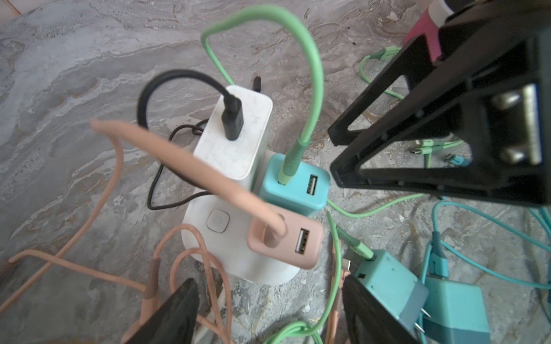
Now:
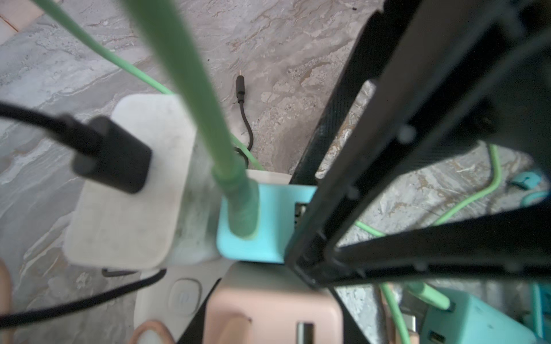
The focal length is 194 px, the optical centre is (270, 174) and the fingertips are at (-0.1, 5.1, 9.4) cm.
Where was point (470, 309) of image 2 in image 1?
[383, 258]
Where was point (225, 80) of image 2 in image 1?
[246, 75]
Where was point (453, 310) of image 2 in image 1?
[374, 259]
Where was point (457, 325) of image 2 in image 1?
[374, 267]
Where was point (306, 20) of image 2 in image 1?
[316, 43]
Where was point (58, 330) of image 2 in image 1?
[97, 231]
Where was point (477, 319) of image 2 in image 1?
[386, 264]
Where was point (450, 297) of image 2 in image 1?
[374, 252]
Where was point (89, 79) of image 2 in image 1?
[134, 47]
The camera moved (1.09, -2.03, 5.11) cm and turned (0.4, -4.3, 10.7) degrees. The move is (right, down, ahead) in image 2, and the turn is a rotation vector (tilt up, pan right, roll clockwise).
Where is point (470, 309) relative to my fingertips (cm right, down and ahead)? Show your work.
Match in image 1: (383, 258)
Lens distortion: small
With the camera's turn undone = (383, 258) rotated by (-0.4, 4.3, -10.7) degrees = (419, 239)
Parallax in y = 239 - 309 = -70 px
Pixels from centre = 239 - 174 = 65 px
Depth = (focal length * move down - pixels from centre * move ahead) / parallax = (194 * (-2.03) - 65 * 5.11) / (-70) = (-393.82 - 332.15) / (-70) = -725.97 / (-70) = 10.4 cm
Right of the camera: about 10.8 cm
Down from the camera: about 6.8 cm
From the fingertips = (right, down, depth) - fingertips = (10.8, 6.8, 10.4) - (-0.1, 5.1, 9.4) = (10.9, 1.7, 1.0) cm
Between the fingers? no
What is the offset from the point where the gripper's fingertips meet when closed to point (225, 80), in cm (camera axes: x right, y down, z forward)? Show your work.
Match in image 1: (246, 75)
Lens distortion: small, but non-square pixels can throw off triangulation
Depth by eye: about 18.4 cm
Right of the camera: about -4.3 cm
Down from the camera: about -8.4 cm
From the fingertips = (right, down, depth) - fingertips = (-4.3, -8.4, 18.4) - (-0.1, 5.1, 9.4) = (-4.2, -13.5, 9.0) cm
Between the fingers? no
